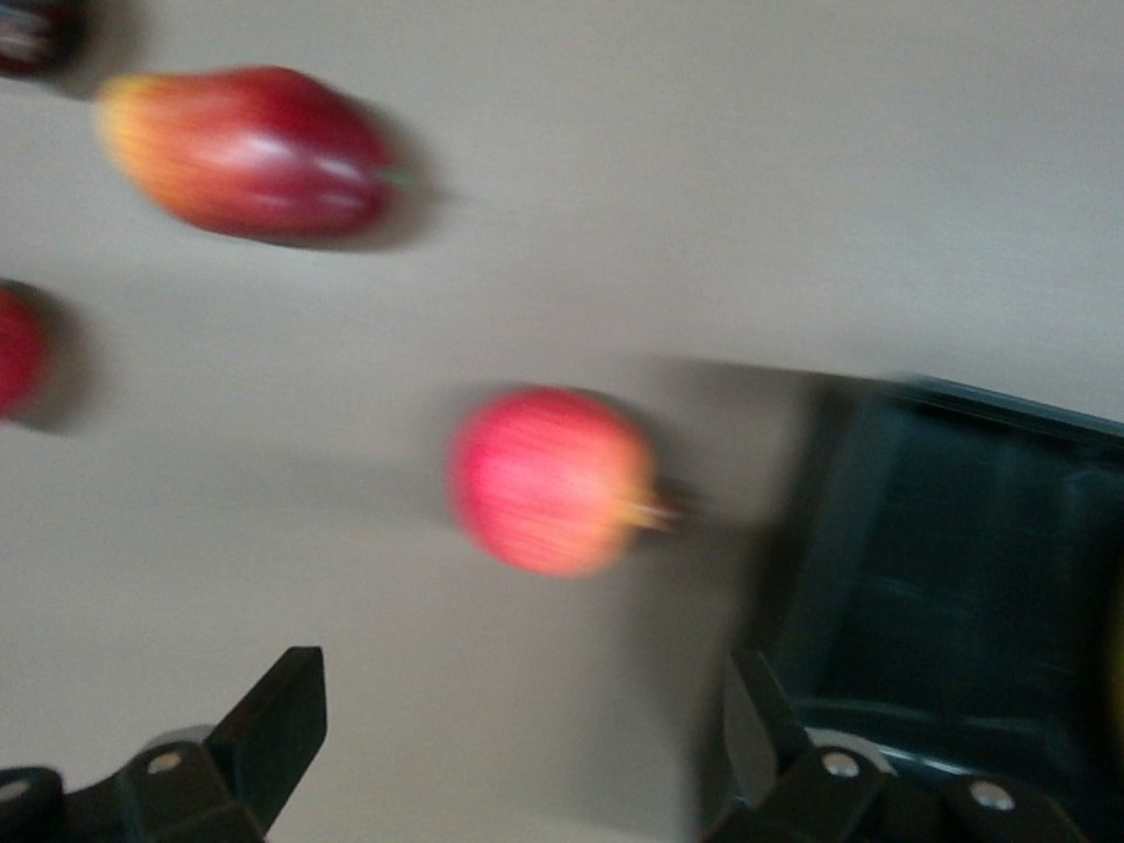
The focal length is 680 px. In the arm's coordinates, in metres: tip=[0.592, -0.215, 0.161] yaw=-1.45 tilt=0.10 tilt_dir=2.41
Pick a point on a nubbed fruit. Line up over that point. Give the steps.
Nubbed fruit: pixel (547, 483)
Spot straight below the gripper: (559, 552)
Gap right in the image ≈ -0.004 m
Gap up in the image ≈ 0.028 m
Image right, in the arm's axes = (cos(yaw), sin(yaw)) = (cos(-1.45), sin(-1.45)) = (0.121, -0.993)
Image up, in the arm's axes = (-sin(yaw), cos(yaw)) = (0.993, 0.121)
Move = gap right · image right + gap up · image up = -0.004 · (0.121, -0.993) + 0.028 · (0.993, 0.121) = (0.027, 0.007) m
New position = tip + move = (0.592, -0.215) + (0.027, 0.007) = (0.619, -0.208) m
Distance to move = √(0.027² + 0.007²) = 0.028 m
Lined up before moving (within 0.02 m)? 0.028 ≥ 0.02, so no
